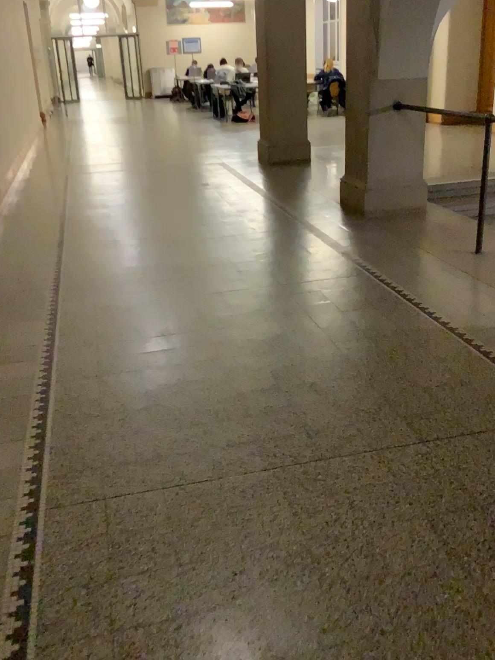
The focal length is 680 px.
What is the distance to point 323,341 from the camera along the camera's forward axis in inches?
138

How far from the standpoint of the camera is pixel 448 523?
2.16m

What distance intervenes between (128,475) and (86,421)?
48cm

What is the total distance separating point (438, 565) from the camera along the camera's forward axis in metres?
1.99

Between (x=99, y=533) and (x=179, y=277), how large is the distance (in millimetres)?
2645

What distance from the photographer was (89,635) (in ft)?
5.97

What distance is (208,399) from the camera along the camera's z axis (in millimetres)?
2998

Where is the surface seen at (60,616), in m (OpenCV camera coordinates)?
(-0.51, 0.78, 1.89)

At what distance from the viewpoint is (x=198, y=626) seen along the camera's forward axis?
183 cm

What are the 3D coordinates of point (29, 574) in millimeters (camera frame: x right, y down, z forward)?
(-646, 724, 2036)

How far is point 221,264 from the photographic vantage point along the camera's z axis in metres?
4.89

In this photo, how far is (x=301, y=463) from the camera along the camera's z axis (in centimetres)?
252

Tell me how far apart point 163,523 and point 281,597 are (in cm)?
50

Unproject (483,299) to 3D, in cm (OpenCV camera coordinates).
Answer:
(138, -18, 393)

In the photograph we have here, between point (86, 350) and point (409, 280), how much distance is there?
208 centimetres

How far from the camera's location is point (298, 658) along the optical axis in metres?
1.71

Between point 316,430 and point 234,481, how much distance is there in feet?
1.50

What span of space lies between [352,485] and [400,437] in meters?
0.37
